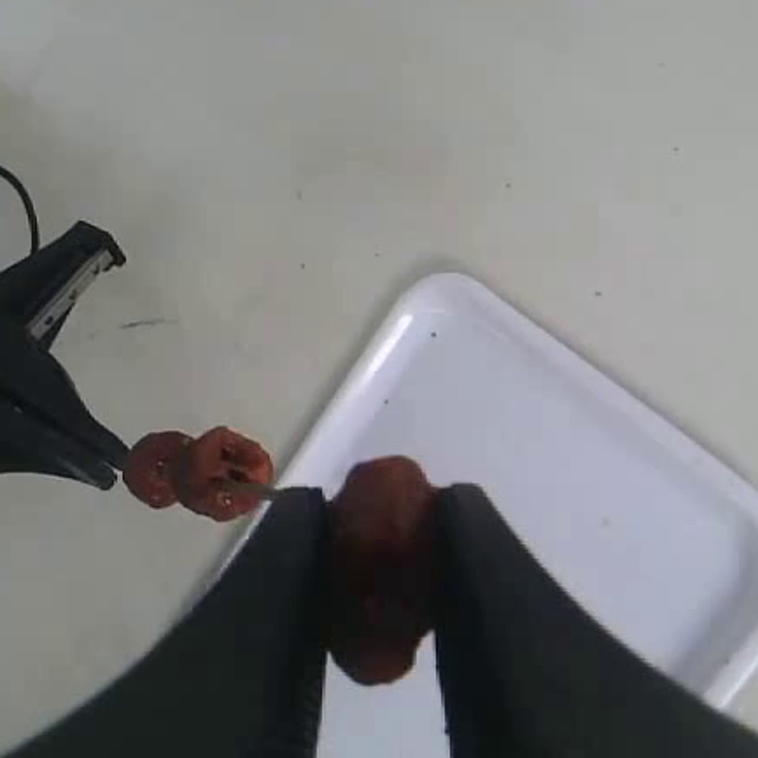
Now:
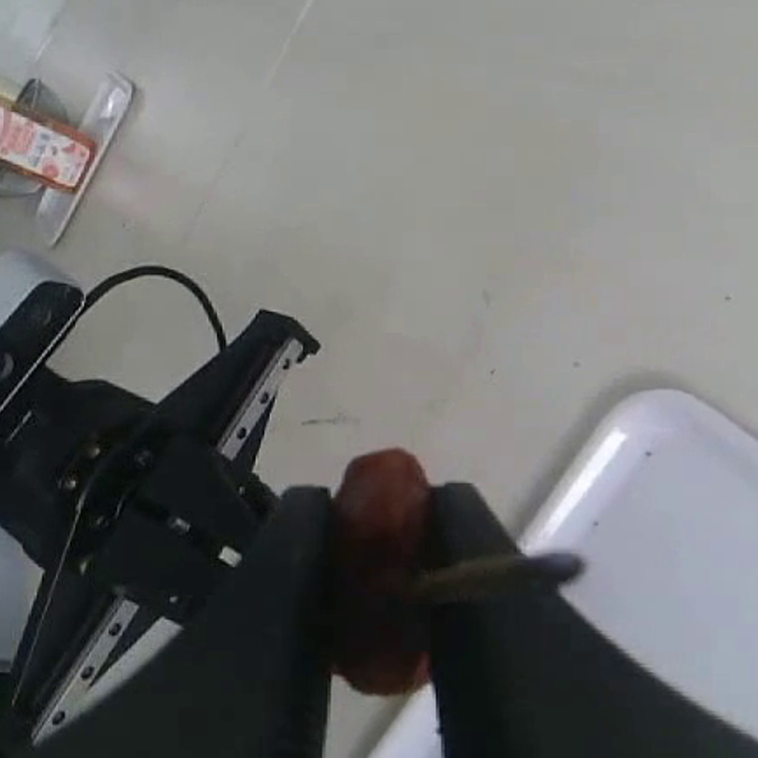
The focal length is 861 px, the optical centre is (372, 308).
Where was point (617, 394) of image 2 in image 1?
[408, 280]
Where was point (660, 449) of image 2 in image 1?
[443, 328]
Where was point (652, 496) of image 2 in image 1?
[434, 372]
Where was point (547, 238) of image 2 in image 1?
[353, 132]
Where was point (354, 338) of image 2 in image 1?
[172, 237]
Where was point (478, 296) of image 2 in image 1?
[289, 191]
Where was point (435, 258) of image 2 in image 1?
[249, 154]
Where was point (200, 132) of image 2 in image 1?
[19, 25]
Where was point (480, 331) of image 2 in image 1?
[290, 225]
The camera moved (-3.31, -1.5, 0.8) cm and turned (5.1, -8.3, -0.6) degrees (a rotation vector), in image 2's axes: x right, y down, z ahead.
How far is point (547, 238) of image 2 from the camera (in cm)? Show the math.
In image 1: (353, 132)
Lens distortion: small
With the camera's turn undone = (353, 132) rotated by (-5.1, 8.3, 0.6) degrees = (479, 210)
Parallax in x = 479 - 547 = -68 px
Pixels from centre = 479 - 372 = 107 px
Depth = (focal length · move right - pixels from centre · move ahead) / parallax = (861 · (-3.31) - 107 · 0.8) / (-68) = (-2849.91 - 85.6) / (-68) = -2935.51 / (-68) = 43.2 cm
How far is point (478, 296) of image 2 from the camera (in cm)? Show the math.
In image 1: (289, 191)
Lens distortion: small
With the camera's turn undone = (289, 191) rotated by (-5.1, 8.3, 0.6) degrees = (415, 269)
Parallax in x = 415 - 478 = -63 px
Pixels from centre = 415 - 372 = 43 px
Depth = (focal length · move right - pixels from centre · move ahead) / parallax = (861 · (-3.31) - 43 · 0.8) / (-63) = (-2849.91 - 34.4) / (-63) = -2884.31 / (-63) = 45.8 cm
